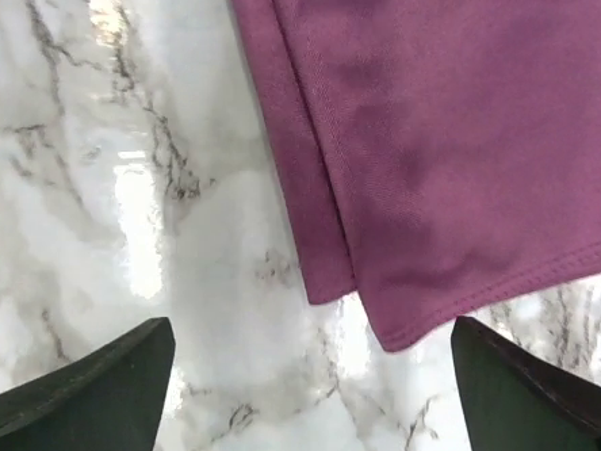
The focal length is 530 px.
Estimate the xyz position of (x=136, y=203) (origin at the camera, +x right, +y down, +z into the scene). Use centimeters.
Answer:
(-5.3, -0.7, 17.7)

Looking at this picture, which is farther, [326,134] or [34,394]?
[326,134]

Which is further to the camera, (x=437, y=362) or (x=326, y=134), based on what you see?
(x=437, y=362)

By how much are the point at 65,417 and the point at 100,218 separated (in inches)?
3.83

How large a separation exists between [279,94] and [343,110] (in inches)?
0.78

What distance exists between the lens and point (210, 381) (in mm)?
196

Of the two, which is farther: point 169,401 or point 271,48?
point 169,401

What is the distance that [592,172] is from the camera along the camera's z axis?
0.181 m

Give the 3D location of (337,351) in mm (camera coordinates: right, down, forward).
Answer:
(14, 47, 196)

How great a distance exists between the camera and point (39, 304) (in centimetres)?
18.5

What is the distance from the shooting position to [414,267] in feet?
0.584

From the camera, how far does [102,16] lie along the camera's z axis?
16.2cm

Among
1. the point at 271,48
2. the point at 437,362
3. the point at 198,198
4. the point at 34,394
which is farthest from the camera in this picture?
the point at 437,362

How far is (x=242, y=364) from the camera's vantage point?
0.195 m

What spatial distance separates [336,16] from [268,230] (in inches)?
2.77

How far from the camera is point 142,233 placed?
180mm

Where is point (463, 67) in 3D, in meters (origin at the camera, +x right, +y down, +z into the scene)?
(0.051, -0.049, 0.165)

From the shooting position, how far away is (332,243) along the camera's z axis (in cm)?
17.1

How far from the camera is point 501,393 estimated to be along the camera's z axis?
4.07 inches

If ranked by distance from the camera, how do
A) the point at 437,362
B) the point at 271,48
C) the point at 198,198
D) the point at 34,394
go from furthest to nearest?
the point at 437,362 > the point at 198,198 > the point at 271,48 > the point at 34,394

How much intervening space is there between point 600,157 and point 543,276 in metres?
0.046

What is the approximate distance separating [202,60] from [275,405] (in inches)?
4.94

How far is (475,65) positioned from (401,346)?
0.311ft
